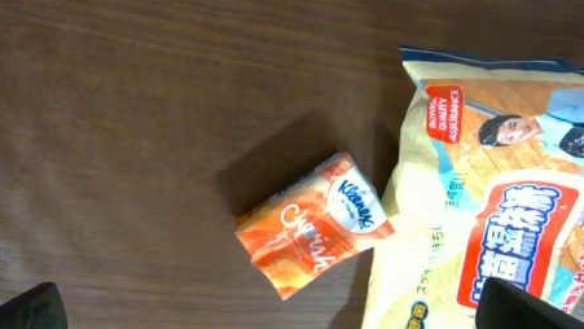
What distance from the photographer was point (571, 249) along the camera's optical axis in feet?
0.772

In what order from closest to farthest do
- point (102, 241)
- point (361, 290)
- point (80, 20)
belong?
point (80, 20) < point (102, 241) < point (361, 290)

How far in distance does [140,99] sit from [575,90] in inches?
8.59

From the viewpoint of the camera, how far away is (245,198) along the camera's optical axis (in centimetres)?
25.3

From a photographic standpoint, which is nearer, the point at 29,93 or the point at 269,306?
the point at 29,93

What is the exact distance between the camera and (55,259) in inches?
9.85

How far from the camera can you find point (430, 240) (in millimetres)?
247

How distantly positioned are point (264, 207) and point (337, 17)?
114 millimetres

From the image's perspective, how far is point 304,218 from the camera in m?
0.228

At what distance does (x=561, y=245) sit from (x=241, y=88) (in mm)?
197

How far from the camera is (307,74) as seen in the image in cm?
24.0

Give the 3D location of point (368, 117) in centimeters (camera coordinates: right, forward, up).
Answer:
(4.4, 24.9, 2.8)

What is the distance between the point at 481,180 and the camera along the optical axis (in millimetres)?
221

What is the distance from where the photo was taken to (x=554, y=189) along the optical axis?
221 millimetres

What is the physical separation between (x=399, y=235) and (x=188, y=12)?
0.171 meters

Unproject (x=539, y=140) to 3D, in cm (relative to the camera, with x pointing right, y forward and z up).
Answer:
(11.8, 20.5, 1.2)

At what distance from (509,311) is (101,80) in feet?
0.727

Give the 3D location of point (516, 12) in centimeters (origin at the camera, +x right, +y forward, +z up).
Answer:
(12.8, 24.3, 8.7)

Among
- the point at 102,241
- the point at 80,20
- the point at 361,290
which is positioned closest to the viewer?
the point at 80,20

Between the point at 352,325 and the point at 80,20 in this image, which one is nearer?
the point at 80,20

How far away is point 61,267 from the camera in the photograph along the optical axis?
252 mm

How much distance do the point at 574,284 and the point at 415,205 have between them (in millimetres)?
104

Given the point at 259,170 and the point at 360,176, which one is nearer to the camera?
the point at 360,176
